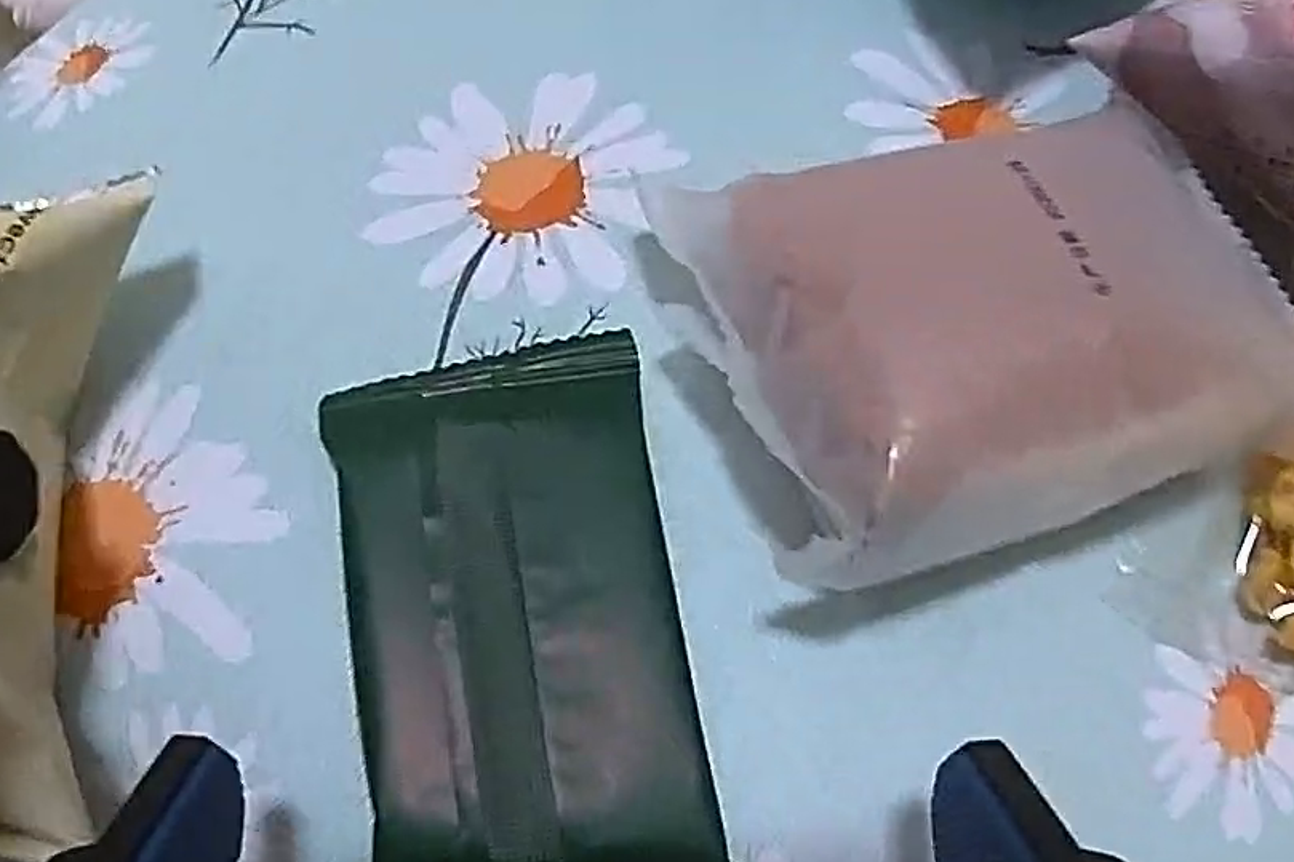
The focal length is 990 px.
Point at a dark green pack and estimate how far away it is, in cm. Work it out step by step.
Location: (539, 773)
Opposite edges: (358, 694), (682, 634)
Span in the image = sqrt((682 - 358)^2 + (694 - 634)^2) = 330 px
Physical span ≈ 4.8 cm
Depth = focal length * physical span / span in the image = 990 * 4.8 / 330 = 14.4 cm
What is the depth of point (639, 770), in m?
0.13
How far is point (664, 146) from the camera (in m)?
0.17
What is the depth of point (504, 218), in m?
0.17
